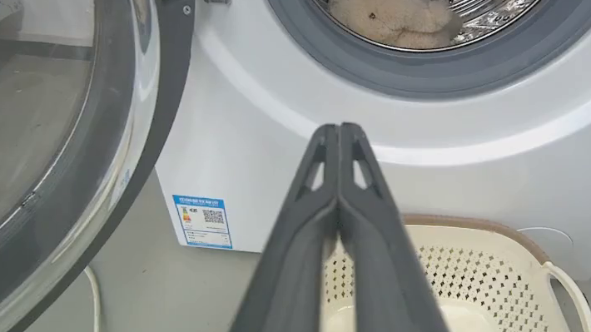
**Question:** Guess how far the point at (121, 120) is from the lens. Answer in cm.
**Answer:** 25.3

**Question:** How far does the point at (27, 41) lie from the point of view of this shot? Answer in cm.
**Answer:** 26.9

**Question:** Between the point at (469, 114) and the point at (250, 246), what's closest to the camera?
**Answer:** point at (469, 114)

**Question:** What is the depth value of the point at (149, 8)? Answer in cm.
**Answer:** 21.0

**Question:** Please tell me the depth of the point at (230, 273) as seen from the camera. Answer in cm.
**Answer:** 64.8

**Question:** The point at (421, 63) from the point at (149, 8), distance? Answer in cm.
**Answer:** 32.2

**Question:** How far into the scene is the point at (421, 63), counting from the camera? Answer in cm.
**Answer:** 44.3

**Question:** how far is the point at (121, 120) from the point at (230, 273) in real life
Answer in cm.
**Answer:** 43.7

